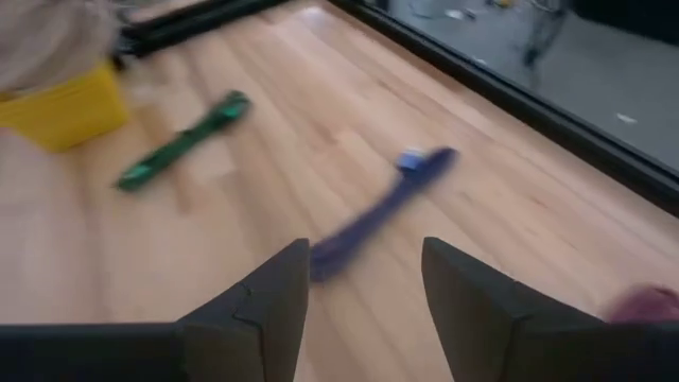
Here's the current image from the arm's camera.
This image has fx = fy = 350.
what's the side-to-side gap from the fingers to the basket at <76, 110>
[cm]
left: 28.6

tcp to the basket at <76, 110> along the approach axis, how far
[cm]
27.3

